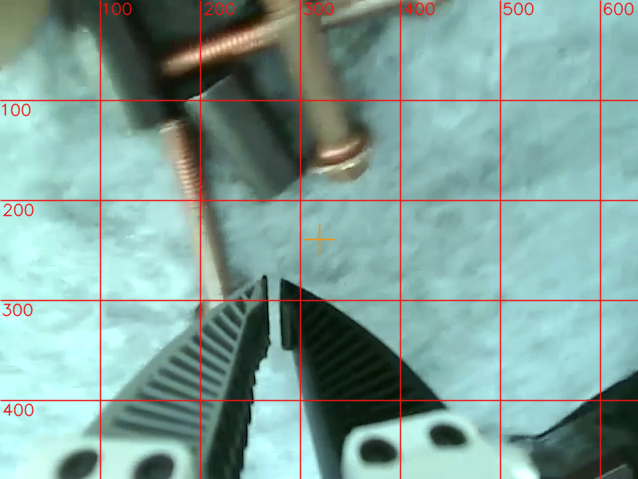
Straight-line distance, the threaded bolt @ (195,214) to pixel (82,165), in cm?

3.4

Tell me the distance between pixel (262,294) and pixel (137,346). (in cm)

7.8

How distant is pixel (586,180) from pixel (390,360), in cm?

8.4

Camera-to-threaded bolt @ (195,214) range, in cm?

13.4

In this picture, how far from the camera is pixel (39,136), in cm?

12.3

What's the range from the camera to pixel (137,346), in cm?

17.3

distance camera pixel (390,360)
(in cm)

9.7

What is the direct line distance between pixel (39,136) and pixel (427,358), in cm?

15.4

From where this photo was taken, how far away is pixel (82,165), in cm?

12.9

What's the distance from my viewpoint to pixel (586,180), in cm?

13.2

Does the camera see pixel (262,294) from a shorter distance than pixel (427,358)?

Yes

